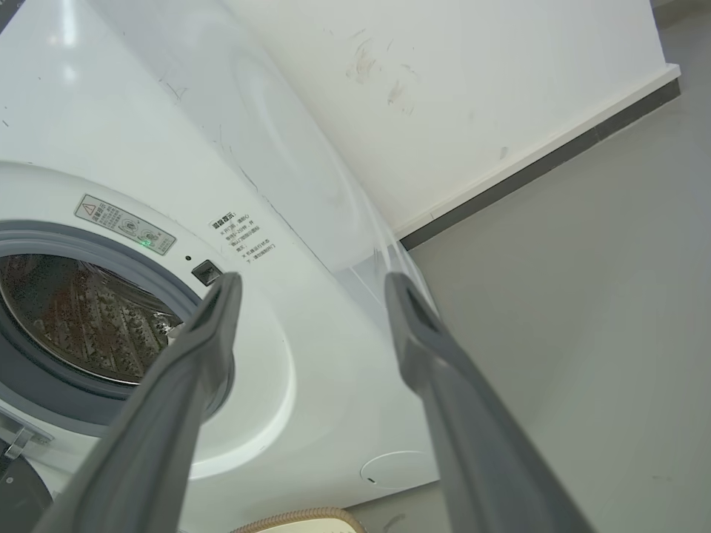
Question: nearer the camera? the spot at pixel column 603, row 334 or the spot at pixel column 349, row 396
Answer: The spot at pixel column 349, row 396 is closer to the camera.

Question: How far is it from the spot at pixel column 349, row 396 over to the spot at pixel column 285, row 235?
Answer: It comes to 217mm.

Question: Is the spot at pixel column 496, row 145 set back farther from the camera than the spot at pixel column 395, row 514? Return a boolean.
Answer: True

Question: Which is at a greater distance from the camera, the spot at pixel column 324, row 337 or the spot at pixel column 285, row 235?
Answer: Probably the spot at pixel column 324, row 337.

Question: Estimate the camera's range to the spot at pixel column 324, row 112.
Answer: It's 803mm away.

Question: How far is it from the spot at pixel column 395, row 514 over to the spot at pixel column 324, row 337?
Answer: approx 384mm

